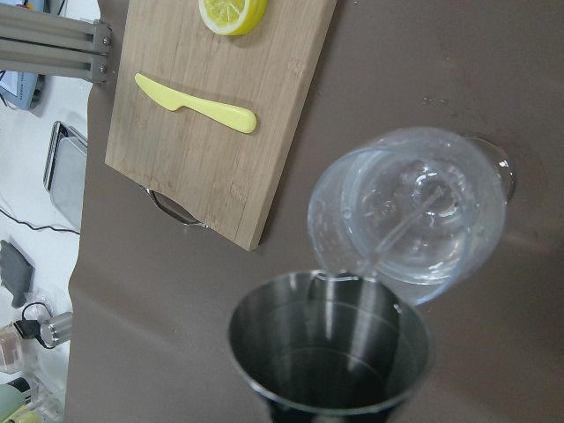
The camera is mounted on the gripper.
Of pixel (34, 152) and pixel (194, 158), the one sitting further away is pixel (34, 152).
